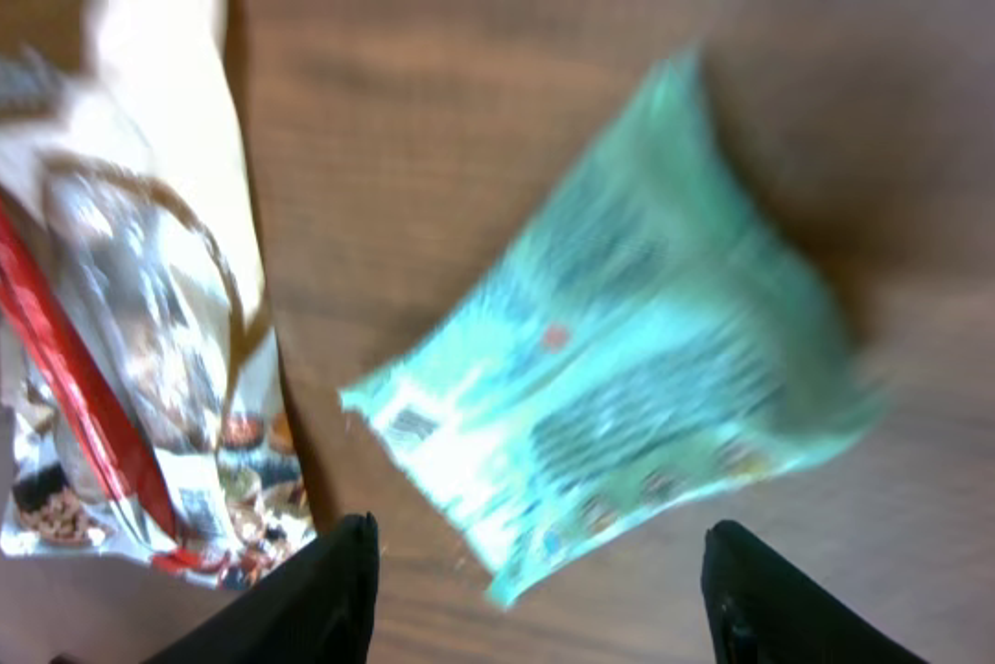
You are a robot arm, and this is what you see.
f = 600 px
[request] Suppose a robot must pull the barcode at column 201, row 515, not push it, so it lines up with the image centre. Which side of the barcode should the gripper hold, left or right?
[reply] right
[request] If this photo were printed and then turned round through a full circle, which side would the barcode be on, right or left?
[reply] left
[request] In OpenGL-style texture coordinates with v = 0 at the bottom of the image, which has the greater v, the snack pouch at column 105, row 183 or the barcode?
[reply] the snack pouch
